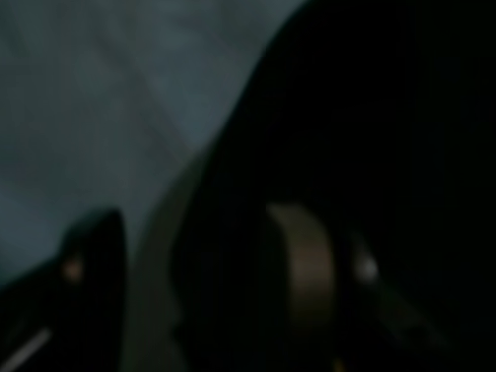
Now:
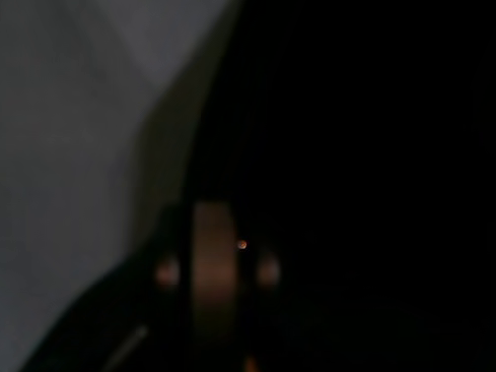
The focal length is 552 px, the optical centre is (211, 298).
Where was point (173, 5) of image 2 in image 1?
[208, 113]
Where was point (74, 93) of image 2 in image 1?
[147, 160]
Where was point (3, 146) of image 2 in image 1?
[102, 190]
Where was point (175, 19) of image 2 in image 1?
[209, 121]
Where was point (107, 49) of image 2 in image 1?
[168, 136]
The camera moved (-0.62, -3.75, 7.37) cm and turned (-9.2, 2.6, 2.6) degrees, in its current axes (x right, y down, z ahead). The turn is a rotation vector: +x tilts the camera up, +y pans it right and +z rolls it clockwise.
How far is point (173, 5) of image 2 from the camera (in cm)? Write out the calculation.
Same point in image 1: (208, 113)
Lens distortion: small
Corrected for the turn = (208, 113) rotated by (9.2, -2.6, -2.6) degrees = (171, 8)
Disparity in y = 8 - 5 = 3 px, too small to triangulate
Depth by eye ~ 12.1 cm
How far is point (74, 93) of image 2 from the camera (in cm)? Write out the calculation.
Same point in image 1: (147, 160)
Lens distortion: small
Corrected for the turn = (147, 160) rotated by (9.2, -2.6, -2.6) degrees = (108, 64)
Disparity in x = 108 - 74 = 34 px
Pixels from centre = 108 - 211 = -103 px
Depth = (focal length * move right - pixels from centre * move ahead) / disparity = (552 * (-0.62) - (-103) * 7.37) / 34 = (-342.24 - (-759.11)) / 34 = 416.87 / 34 = 12.3 cm
